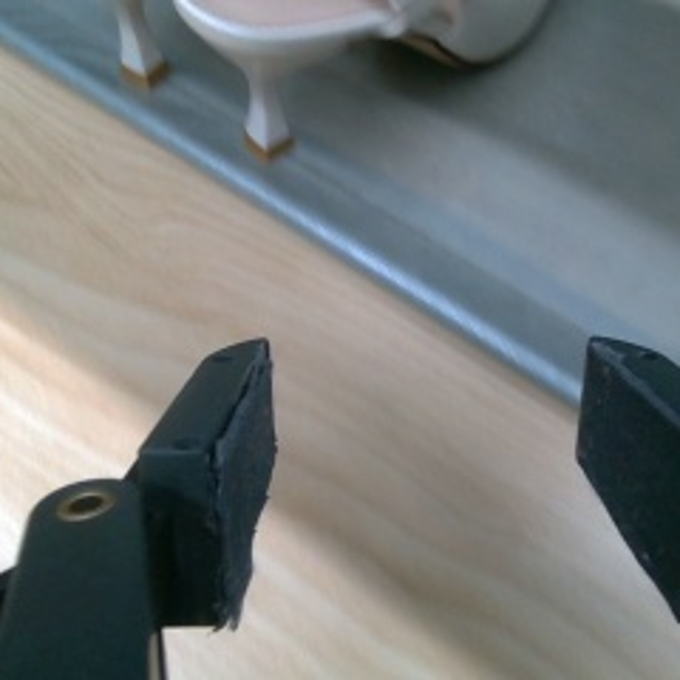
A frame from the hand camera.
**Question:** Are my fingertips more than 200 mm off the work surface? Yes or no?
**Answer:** No

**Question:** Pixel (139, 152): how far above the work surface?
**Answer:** Roughly 0 mm

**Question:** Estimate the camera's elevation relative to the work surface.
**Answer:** Roughly 197 mm

